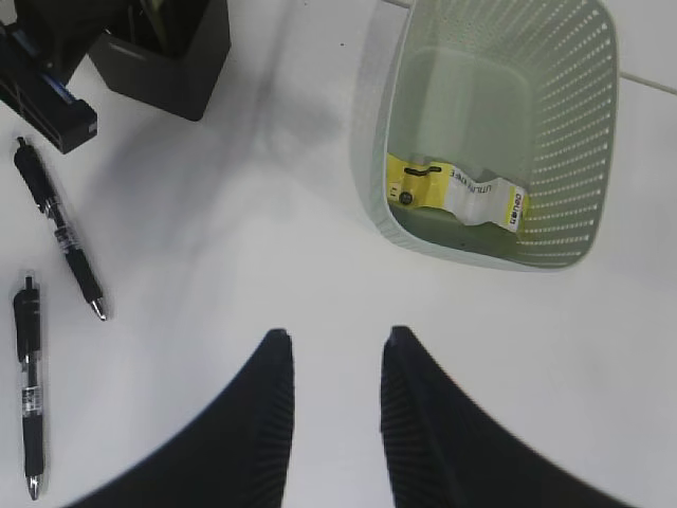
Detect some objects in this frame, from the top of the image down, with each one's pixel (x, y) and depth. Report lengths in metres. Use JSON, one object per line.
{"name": "light green plastic basket", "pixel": [524, 91], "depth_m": 0.455}
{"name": "black pen", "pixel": [26, 160], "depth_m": 0.376}
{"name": "black pen", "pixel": [25, 304], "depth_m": 0.361}

